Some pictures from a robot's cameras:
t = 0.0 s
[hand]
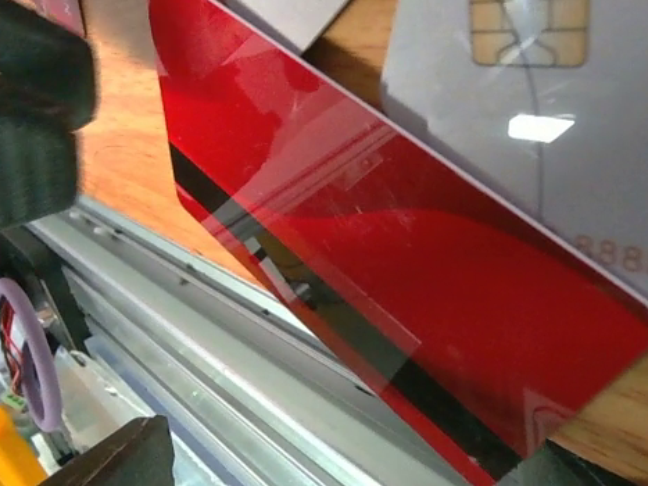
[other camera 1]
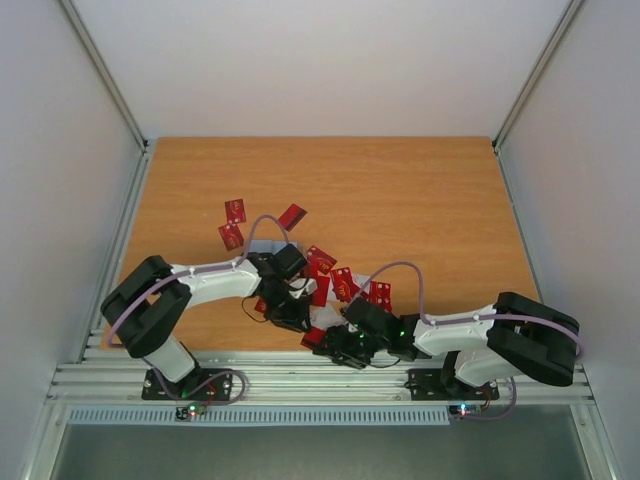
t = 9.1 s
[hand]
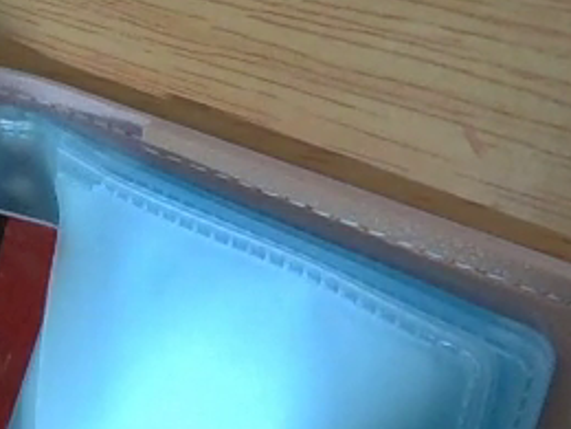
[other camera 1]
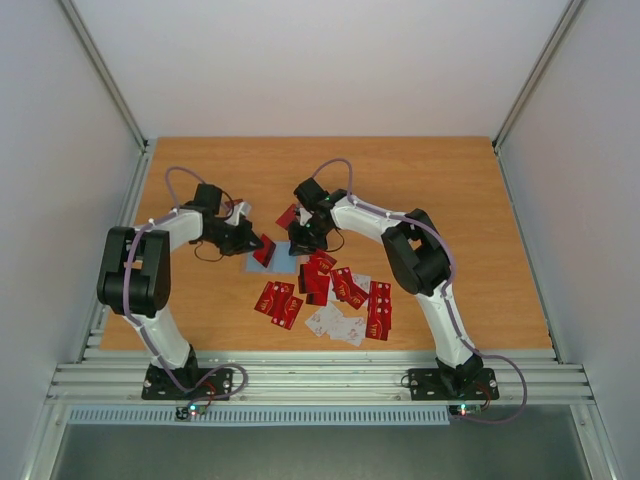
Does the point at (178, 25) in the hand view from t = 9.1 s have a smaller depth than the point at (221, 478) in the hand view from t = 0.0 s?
yes
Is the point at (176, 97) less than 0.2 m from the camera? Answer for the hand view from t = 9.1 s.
yes
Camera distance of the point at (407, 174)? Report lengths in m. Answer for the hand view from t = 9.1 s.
around 0.081 m
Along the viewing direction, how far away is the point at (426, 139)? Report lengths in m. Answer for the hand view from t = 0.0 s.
around 0.062 m
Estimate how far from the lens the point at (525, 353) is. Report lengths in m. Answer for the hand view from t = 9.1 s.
around 0.074 m
